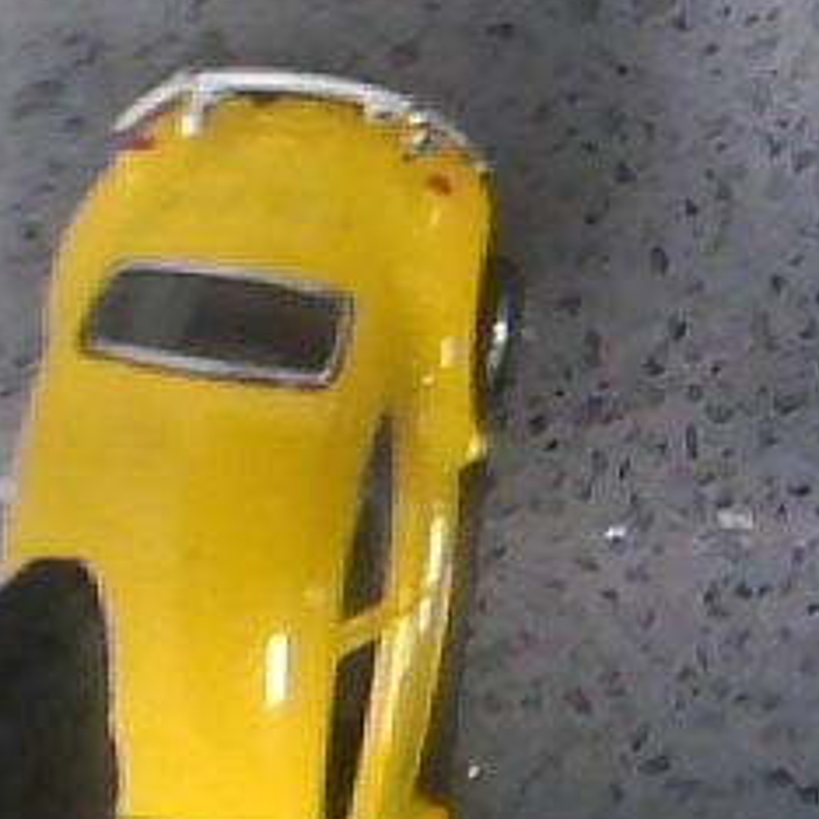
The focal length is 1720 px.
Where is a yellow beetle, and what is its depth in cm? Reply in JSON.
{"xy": [285, 299], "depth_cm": 15.6}
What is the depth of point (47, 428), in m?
0.157
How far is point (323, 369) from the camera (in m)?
0.154
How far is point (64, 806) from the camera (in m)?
0.094
